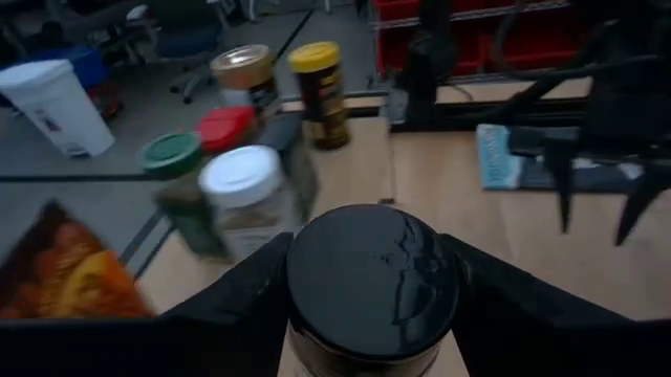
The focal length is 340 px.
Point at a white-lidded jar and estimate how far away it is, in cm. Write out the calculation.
Location: (243, 183)
Opposite edges: (214, 214), (288, 184)
Apparent size = sqrt((288 - 214)**2 + (214 - 184)**2) = 80 px
Real size ~ 4.9 cm
Distance from the camera = focal length * real size / apparent size = 340 * 4.9 / 80 = 20.8 cm
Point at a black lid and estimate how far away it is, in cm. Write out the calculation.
Location: (373, 279)
Opposite edges: (288, 282), (457, 282)
Apparent size = 457 - 288 = 169 px
Real size ~ 4.1 cm
Distance from the camera = focal length * real size / apparent size = 340 * 4.1 / 169 = 8.2 cm
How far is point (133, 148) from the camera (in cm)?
251.2
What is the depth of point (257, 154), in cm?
20.9
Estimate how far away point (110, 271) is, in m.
0.201
